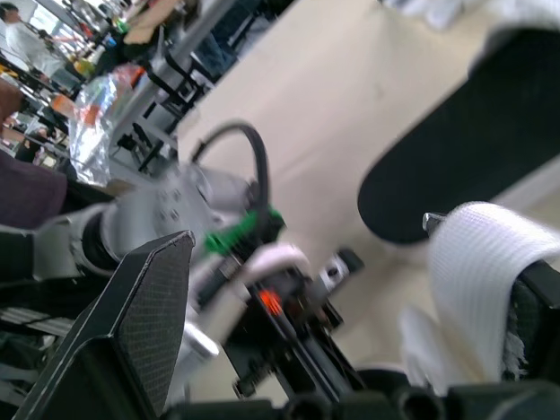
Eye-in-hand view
1. Which one's nearer, pixel (x=72, y=396) or pixel (x=408, y=56)?
pixel (x=72, y=396)
2. Given pixel (x=300, y=262) and pixel (x=551, y=288), return the one closer to the camera.
pixel (x=551, y=288)
3. How far is it from pixel (x=57, y=230) over to pixel (x=304, y=276) in mm? Just the number.
245
4. Pixel (x=108, y=243) nearer to the lens than pixel (x=57, y=230)?
Yes
5. In this picture, how far from the camera is pixel (x=304, y=276) in mm? Just the number.
184
6. Please give distance of pixel (x=300, y=262) from pixel (x=551, y=288). Report lengths in mm. Just the number.
131
